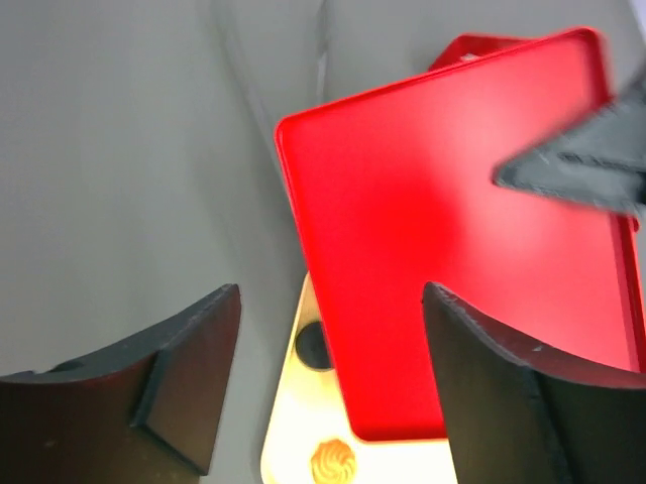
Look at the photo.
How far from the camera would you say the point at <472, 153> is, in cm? It's roughly 24.5 centimeters from the lens.
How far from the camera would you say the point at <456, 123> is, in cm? It's roughly 24.4 centimeters from the lens.
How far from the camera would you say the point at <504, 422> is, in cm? It's roughly 7.9 centimeters from the lens.
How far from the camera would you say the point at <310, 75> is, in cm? It's roughly 44.0 centimeters from the lens.
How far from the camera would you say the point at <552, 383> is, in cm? It's roughly 6.2 centimeters from the lens.
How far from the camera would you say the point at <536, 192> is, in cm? It's roughly 23.3 centimeters from the lens.
